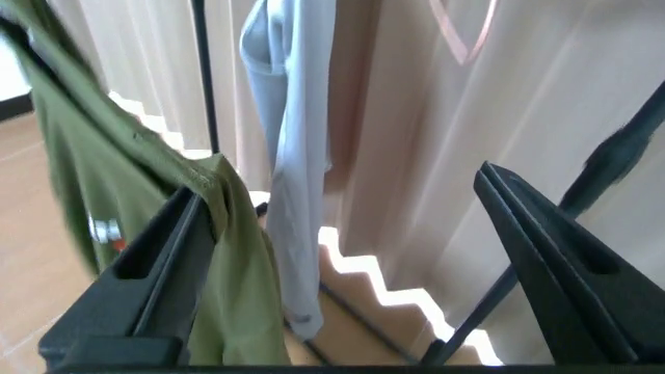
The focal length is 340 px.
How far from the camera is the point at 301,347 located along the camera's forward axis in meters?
0.910

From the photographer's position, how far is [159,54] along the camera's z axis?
3.178ft
